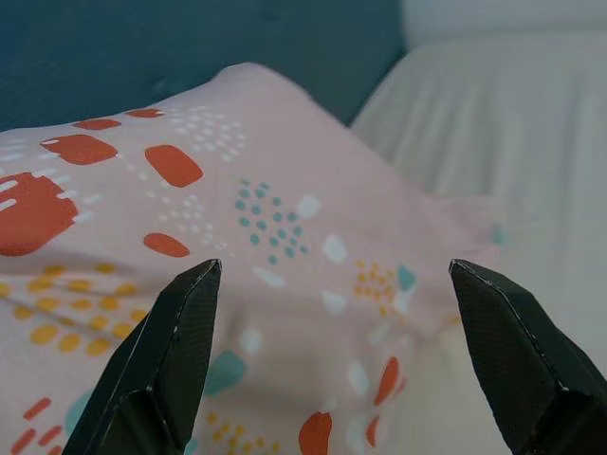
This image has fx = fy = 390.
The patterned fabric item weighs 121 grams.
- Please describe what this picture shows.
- A pale pink fabric item with colourful spots and patches lies on a white surface in front of a dark teal backdrop, with two black gripper fingers in the foreground.
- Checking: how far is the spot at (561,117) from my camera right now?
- About 0.570 meters.
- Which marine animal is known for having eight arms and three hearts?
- The octopus
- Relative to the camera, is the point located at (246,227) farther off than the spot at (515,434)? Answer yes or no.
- Yes.
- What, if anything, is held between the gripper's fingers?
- Nothing appears to be gripped
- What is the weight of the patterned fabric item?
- The patterned fabric item weighs 121 grams.
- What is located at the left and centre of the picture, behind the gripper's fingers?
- Pink patterned fabric
